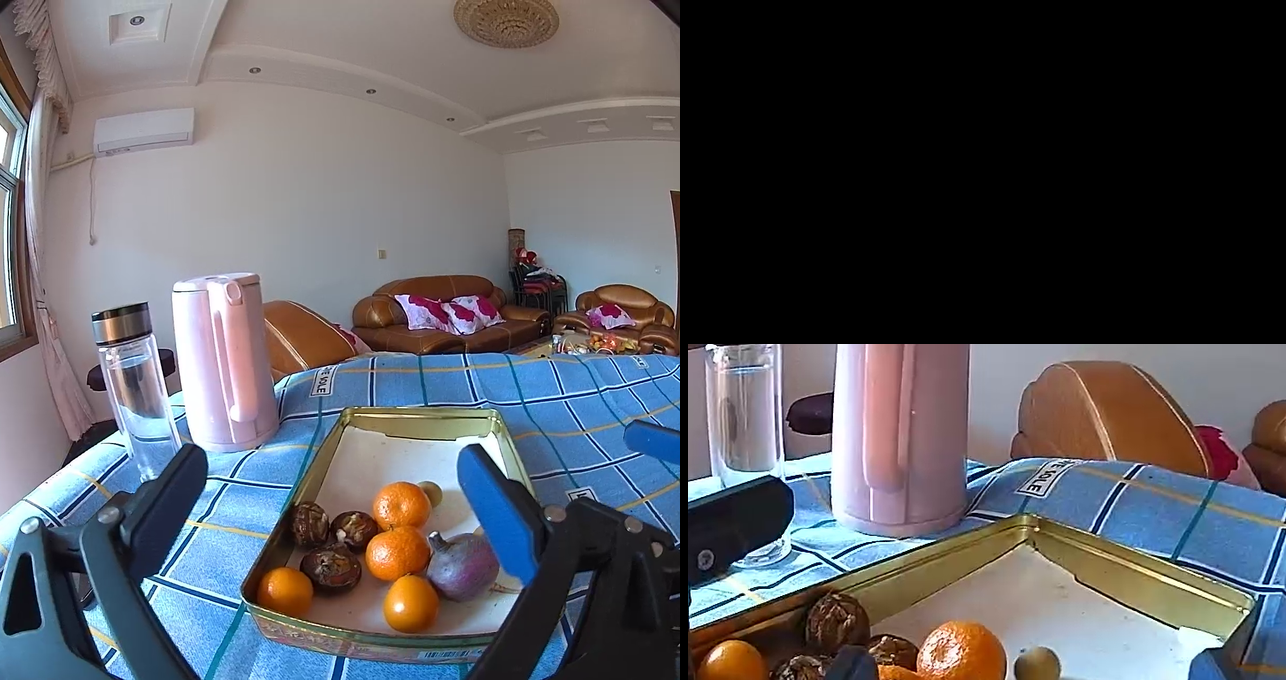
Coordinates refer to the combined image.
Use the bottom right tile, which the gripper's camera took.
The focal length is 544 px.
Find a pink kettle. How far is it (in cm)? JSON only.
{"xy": [905, 409], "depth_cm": 42.4}
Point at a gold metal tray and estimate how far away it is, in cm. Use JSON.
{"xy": [1095, 546], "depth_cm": 39.5}
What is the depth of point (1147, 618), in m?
0.372
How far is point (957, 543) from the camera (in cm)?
37.5
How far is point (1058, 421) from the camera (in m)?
1.656
